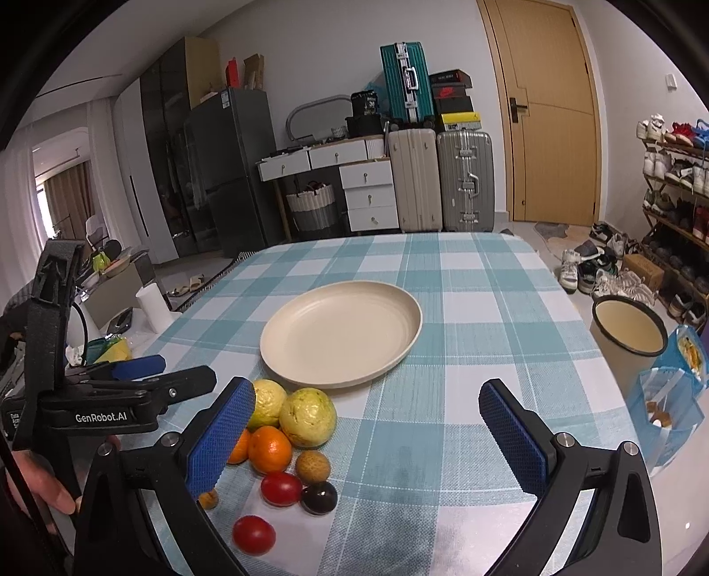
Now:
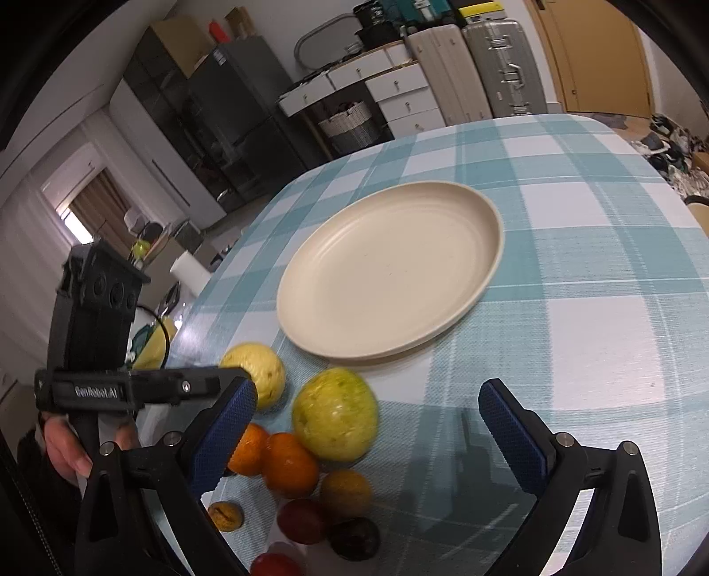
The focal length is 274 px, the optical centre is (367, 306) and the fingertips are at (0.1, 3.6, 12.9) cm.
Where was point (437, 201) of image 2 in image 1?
[381, 297]
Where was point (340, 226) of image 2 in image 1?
[310, 301]
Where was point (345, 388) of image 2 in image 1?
[320, 396]
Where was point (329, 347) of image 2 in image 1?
[298, 376]
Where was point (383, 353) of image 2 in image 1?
[337, 384]
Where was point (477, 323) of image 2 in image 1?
[398, 375]
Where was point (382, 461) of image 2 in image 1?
[335, 450]
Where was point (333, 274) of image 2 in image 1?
[301, 335]
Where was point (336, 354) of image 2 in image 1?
[305, 381]
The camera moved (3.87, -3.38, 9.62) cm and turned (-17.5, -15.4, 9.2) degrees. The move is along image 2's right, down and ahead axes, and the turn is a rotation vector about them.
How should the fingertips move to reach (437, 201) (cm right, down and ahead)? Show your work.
Match in image 1: (381, 297)
Lens distortion: too large to triangulate
Depth ≈ 24.4 cm
Right of the camera ≈ 6.7 cm
Down from the camera ≈ -10.2 cm
From the fingertips = (right, down, depth) - fingertips = (6.7, -10.2, 24.4) - (0.1, 3.6, 12.9) = (6.6, -13.8, 11.5) cm
Is that point where the fingertips would close? no
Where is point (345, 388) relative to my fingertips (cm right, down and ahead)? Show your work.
Match in image 1: (320, 396)
Lens distortion: small
With the camera's turn undone = (320, 396) rotated by (17.5, 15.4, -9.2) degrees = (403, 309)
Disparity in y = 309 - 388 = -79 px
Pixels from centre = 309 - 306 = 3 px
Depth = (focal length · move down - pixels from centre · move ahead) / disparity = (274 · (-3.38) - 3 · 9.62) / (-79) = (-926.12 - 28.86) / (-79) = -954.98 / (-79) = 12.1 cm
Right of the camera ≈ -1.0 cm
Down from the camera ≈ 3.8 cm
From the fingertips = (right, down, depth) - fingertips = (-1.0, 3.8, 12.1) - (0.1, 3.6, 12.9) = (-1.1, 0.2, -0.8) cm
Is that point where the fingertips would close? yes
